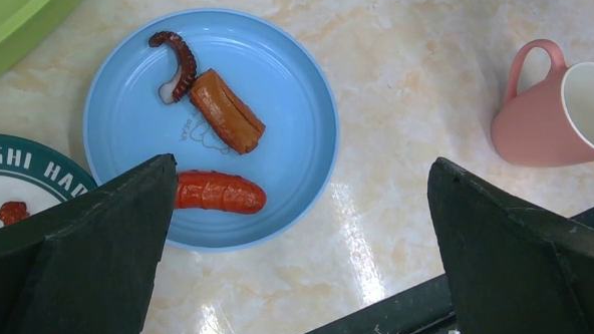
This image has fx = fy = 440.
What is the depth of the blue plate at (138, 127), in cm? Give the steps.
True size ≈ 19.9 cm
Edge pixels: (119, 45), (310, 207)
Apparent size = √((310 − 119)² + (207 − 45)²) = 250 px
Depth = focal length × true size / apparent size = 440 × 19.9 / 250 = 35.0 cm
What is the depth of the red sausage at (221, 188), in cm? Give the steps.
True size ≈ 2.7 cm
Edge pixels: (219, 209), (223, 173)
Apparent size = √((223 − 219)² + (209 − 173)²) = 36 px
Depth = focal length × true size / apparent size = 440 × 2.7 / 36 = 33.0 cm
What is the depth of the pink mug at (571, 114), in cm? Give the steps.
True size ≈ 9.3 cm
Edge pixels: (554, 166), (589, 62)
Apparent size = √((589 − 554)² + (166 − 62)²) = 110 px
Depth = focal length × true size / apparent size = 440 × 9.3 / 110 = 37.2 cm
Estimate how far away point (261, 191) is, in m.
0.34
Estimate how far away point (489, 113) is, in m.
0.45
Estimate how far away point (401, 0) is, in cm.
46.3
